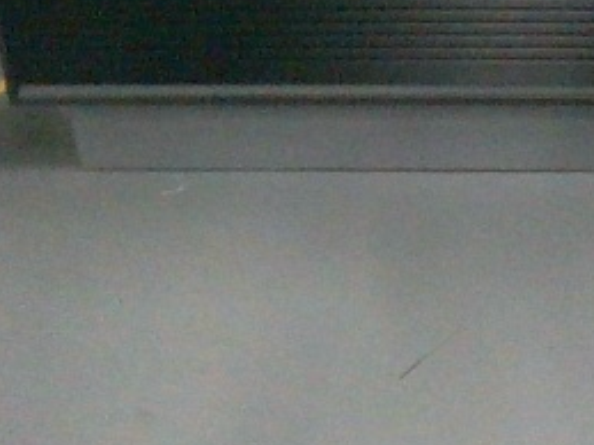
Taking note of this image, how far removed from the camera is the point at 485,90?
1.69m

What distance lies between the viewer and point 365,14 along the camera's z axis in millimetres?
1682

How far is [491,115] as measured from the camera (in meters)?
1.77

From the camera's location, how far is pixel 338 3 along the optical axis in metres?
1.68

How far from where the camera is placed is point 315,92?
1751 mm

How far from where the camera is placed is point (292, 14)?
5.594 feet
